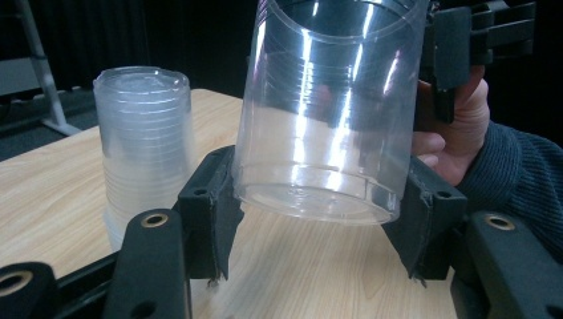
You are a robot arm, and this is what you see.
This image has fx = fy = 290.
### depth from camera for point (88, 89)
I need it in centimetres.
208.6 centimetres

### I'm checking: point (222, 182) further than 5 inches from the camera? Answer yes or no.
no

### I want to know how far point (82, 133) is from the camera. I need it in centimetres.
46.0 centimetres

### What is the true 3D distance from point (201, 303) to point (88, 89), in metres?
2.365 metres

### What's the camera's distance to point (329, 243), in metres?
0.319 metres

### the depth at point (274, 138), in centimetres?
7.8 centimetres

